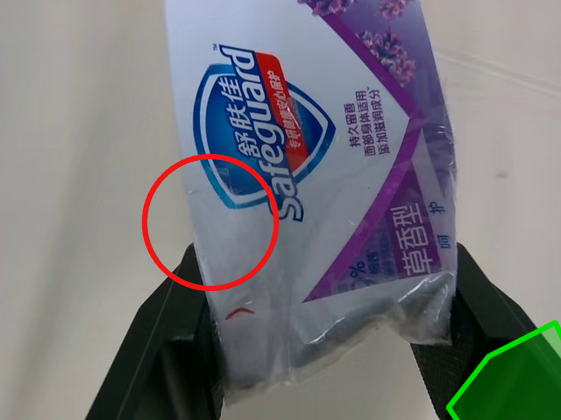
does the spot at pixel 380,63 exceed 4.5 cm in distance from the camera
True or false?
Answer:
true
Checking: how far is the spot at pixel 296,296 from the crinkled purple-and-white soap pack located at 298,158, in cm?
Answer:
2.7 cm
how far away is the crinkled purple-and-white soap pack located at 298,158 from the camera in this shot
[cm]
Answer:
6.9 cm
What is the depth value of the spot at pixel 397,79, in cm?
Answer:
7.3 cm
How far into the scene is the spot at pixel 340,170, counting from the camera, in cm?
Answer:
6.9 cm
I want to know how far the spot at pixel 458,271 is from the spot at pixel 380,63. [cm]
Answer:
4.7 cm
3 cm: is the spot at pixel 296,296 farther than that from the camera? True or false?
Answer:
true
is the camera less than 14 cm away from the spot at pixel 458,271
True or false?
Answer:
true
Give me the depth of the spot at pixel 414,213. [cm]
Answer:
6.6 cm
